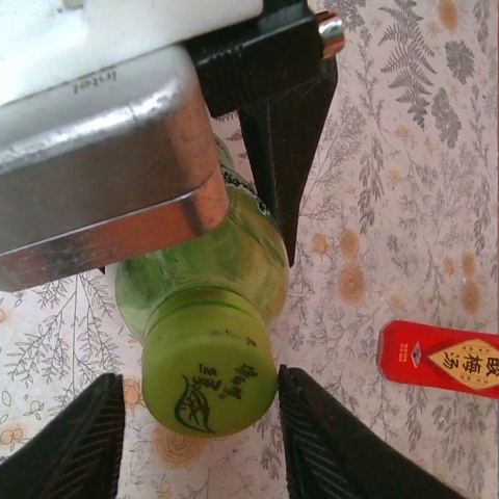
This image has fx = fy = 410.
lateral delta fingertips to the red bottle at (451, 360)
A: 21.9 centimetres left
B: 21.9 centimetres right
B
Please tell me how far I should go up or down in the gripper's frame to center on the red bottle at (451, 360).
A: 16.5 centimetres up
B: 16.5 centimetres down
B
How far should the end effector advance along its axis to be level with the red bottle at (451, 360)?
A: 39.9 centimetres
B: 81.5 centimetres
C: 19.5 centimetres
C
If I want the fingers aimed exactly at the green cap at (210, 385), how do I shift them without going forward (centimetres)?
0.2 centimetres right, then 0.9 centimetres up
